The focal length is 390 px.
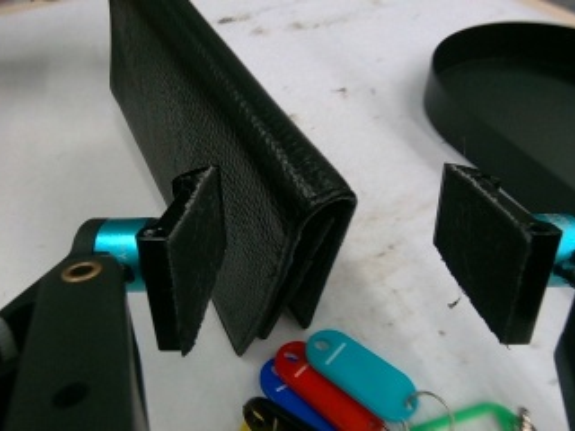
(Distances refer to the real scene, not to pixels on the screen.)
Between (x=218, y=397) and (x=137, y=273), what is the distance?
92 mm

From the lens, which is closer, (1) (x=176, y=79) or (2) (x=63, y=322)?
(2) (x=63, y=322)

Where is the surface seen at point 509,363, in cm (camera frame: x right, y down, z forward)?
(9.0, 6.0, 15.4)

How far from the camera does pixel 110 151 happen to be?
0.836 feet

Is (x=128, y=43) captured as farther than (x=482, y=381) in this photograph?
Yes

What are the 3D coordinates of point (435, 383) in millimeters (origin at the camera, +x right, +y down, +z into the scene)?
(58, 66, 151)

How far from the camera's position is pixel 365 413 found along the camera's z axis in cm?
13.6

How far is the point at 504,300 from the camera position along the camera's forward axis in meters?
0.082

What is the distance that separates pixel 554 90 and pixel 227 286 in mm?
282

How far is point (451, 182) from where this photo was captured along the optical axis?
0.104m

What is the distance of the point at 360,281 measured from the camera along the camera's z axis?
7.19 inches

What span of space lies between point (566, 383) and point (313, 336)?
99 millimetres

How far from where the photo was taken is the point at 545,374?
15.0 cm

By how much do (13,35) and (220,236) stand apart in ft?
1.326

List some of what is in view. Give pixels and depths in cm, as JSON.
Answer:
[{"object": "tags", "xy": [322, 369], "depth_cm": 14.8}, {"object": "wallet", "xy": [187, 99], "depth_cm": 16.5}]

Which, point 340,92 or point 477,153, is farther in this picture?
point 340,92

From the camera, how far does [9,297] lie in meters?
0.186

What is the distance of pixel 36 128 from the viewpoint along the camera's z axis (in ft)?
0.903
